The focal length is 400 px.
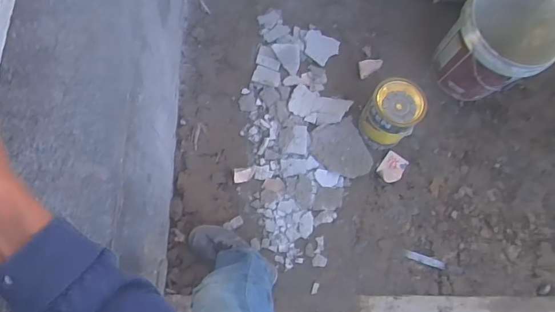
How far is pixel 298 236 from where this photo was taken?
1.245 meters

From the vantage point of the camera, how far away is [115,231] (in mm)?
726

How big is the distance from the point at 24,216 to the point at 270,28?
4.064ft

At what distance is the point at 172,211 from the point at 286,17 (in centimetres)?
76.0

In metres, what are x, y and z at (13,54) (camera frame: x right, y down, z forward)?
(-0.262, -0.101, 0.401)

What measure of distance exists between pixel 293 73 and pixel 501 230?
83.1 cm

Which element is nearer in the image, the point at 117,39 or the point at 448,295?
the point at 117,39

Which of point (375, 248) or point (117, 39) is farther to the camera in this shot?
point (375, 248)

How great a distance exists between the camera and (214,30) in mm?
1394

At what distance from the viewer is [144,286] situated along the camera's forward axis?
28.2cm

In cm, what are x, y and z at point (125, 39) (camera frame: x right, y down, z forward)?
(-28.2, -21.7, 75.0)

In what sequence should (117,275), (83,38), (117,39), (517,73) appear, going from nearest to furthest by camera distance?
(117,275), (83,38), (117,39), (517,73)

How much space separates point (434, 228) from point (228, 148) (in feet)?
2.317

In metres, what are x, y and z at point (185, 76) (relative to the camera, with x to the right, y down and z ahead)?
(-0.305, -0.263, 1.341)

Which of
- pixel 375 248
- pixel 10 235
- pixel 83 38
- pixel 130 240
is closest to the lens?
pixel 10 235

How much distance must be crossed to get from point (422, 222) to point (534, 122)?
46.1 cm

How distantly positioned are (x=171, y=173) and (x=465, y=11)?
3.158 feet

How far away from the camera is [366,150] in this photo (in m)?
1.314

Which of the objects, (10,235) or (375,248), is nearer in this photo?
(10,235)

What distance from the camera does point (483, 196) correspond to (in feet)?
4.180

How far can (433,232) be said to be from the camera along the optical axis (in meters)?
1.272

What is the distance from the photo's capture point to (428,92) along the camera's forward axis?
131.9cm

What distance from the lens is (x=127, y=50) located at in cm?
76.4
